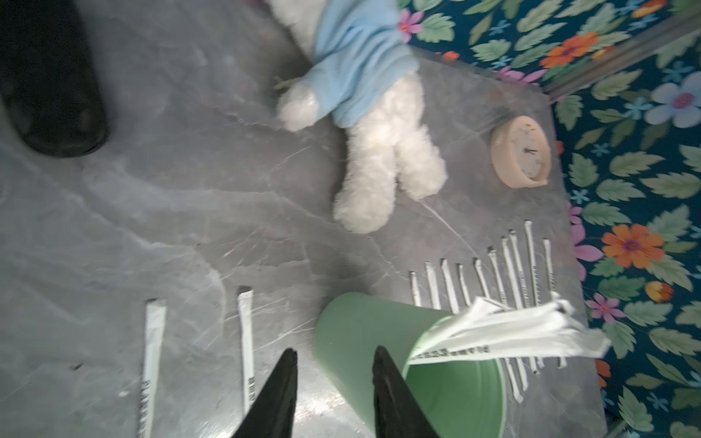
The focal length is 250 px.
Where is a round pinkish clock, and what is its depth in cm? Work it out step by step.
Pixel: (519, 152)
Opposite edges: (516, 117), (524, 187)
Size in the image = sqrt((524 - 516)^2 + (187 - 117)^2) = 70 px
True size ≈ 12.3 cm
Distance from the camera = focal length * true size / size in the image = 250 * 12.3 / 70 = 43.9 cm
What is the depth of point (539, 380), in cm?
44.1
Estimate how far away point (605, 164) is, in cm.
55.7
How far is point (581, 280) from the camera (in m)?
0.60
